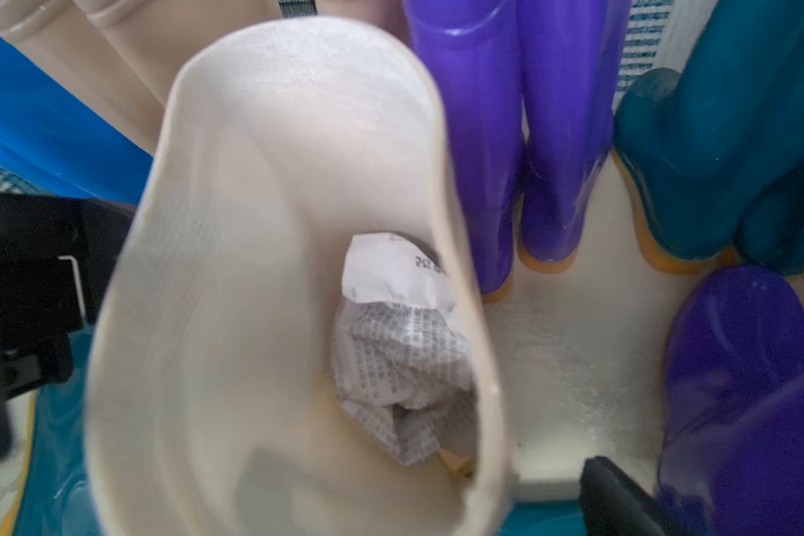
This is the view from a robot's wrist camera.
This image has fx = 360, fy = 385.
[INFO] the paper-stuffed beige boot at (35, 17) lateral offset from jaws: left 0.26 meters
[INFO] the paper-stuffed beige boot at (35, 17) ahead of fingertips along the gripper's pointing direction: 0.22 meters
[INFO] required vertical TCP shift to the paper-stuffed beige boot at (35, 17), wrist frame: up 0.13 meters
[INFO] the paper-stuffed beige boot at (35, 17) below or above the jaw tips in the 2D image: above
